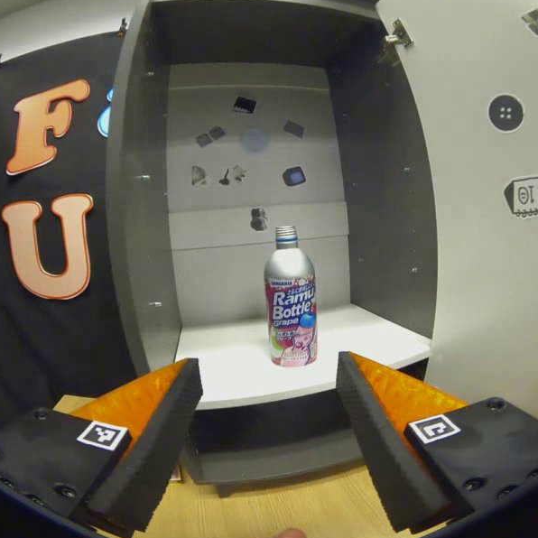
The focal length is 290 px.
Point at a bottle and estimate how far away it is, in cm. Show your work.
Pixel: (289, 273)
Opposite edges: (265, 297), (315, 294)
Apparent size = √((315 − 265)² + (297 − 294)²) = 50 px
Actual size ≈ 5.9 cm
Depth = focal length × actual size ÷ apparent size = 290 × 5.9 ÷ 50 = 34.2 cm
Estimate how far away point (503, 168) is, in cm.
21.0
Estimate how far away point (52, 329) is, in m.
0.630
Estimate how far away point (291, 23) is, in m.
0.366
